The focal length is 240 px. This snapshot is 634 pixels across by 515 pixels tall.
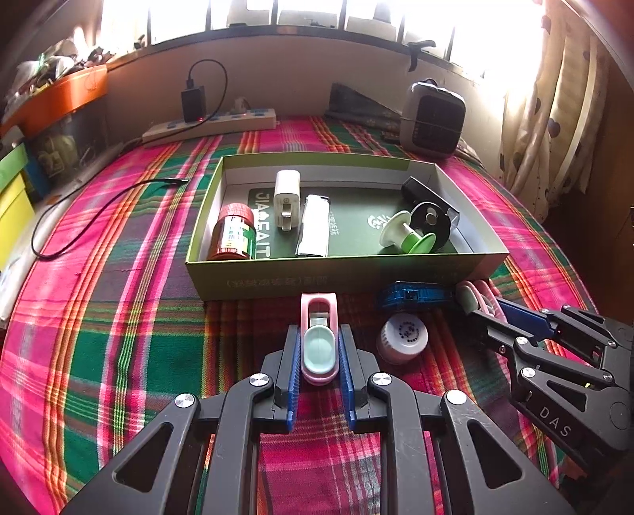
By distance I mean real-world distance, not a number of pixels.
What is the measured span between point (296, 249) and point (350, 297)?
1.98 inches

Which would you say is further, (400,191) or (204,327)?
(400,191)

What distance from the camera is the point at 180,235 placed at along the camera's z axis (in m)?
0.184

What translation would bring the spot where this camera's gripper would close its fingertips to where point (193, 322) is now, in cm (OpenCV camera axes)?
(-7.5, -0.2, 0.4)

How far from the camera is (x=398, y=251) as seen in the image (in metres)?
0.189

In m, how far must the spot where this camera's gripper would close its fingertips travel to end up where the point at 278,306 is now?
0.032

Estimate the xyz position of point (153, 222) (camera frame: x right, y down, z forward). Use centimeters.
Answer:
(-15.6, -4.5, 19.3)

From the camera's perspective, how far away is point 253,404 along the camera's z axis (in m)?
0.066

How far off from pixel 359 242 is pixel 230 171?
0.482 feet

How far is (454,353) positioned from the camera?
13.7 centimetres

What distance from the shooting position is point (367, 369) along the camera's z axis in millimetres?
84

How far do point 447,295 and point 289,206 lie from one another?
12.8 cm

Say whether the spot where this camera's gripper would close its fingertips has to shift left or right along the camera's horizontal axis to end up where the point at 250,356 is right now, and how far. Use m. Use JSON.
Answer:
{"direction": "left", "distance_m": 0.036}

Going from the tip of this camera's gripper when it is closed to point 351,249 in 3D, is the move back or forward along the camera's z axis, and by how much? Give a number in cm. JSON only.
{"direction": "forward", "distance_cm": 5.6}

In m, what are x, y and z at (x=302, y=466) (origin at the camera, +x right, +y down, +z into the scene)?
(-0.007, 0.095, 0.090)

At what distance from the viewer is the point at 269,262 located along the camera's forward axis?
12.6 cm

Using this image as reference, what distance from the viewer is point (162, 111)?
0.372m

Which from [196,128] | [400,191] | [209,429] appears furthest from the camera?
[196,128]

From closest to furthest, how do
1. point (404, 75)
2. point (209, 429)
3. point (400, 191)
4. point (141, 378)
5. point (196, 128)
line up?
point (209, 429) → point (141, 378) → point (400, 191) → point (196, 128) → point (404, 75)

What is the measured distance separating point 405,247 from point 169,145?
41.4 centimetres

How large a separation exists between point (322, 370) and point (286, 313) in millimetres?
54

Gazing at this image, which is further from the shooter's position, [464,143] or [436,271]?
[464,143]

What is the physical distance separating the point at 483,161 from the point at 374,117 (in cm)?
41.5

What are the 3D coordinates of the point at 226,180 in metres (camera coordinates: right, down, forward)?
(-0.092, -0.091, 0.225)

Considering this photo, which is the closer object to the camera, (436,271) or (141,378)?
(141,378)

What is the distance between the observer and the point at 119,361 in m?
0.108

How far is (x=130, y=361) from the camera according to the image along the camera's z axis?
0.110 metres
